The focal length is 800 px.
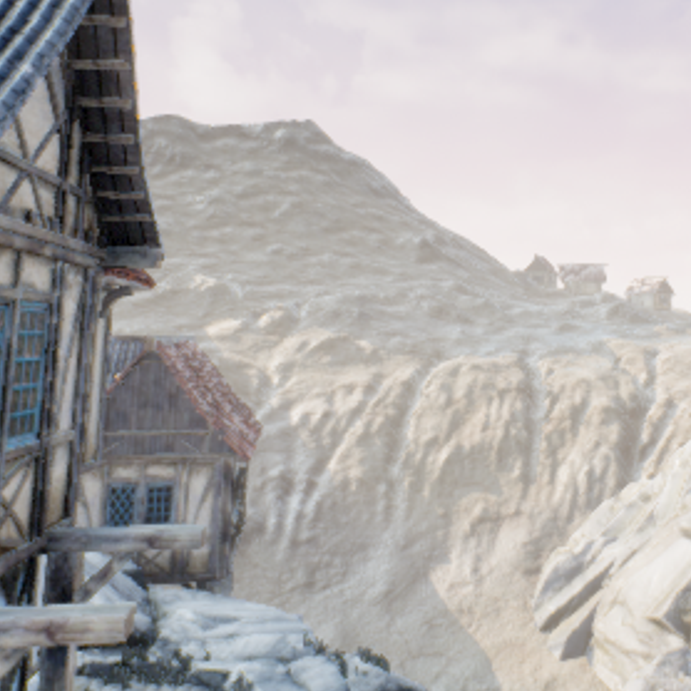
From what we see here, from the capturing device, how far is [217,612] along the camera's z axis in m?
18.4

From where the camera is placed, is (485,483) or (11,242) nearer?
(11,242)

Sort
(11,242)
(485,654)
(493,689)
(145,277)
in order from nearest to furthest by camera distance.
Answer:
(11,242) < (145,277) < (493,689) < (485,654)

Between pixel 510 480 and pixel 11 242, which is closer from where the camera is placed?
pixel 11 242

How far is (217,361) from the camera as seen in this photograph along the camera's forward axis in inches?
2625

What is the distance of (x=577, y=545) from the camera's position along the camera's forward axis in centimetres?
4346

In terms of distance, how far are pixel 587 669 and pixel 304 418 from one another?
92.6 feet

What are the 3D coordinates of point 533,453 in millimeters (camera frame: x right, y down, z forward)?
(12894, 7059, 53643)

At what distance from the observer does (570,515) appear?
154 feet

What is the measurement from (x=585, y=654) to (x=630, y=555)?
230 inches

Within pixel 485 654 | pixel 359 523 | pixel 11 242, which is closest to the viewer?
pixel 11 242

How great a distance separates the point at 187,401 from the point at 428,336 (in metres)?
55.8

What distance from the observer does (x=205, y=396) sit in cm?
2327

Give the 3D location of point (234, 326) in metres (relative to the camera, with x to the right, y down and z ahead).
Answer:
(-9.37, -2.24, 76.44)

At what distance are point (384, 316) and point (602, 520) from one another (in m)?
39.3

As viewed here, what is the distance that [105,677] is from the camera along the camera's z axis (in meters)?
16.2

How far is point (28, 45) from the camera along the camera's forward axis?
679 centimetres

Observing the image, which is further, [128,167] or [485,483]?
[485,483]

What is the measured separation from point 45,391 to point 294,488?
1720 inches

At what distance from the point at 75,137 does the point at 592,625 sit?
35.9m

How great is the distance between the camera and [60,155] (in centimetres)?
872

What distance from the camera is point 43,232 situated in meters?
8.38

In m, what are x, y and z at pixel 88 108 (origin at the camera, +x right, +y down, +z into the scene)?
(-2.73, -2.65, 9.08)
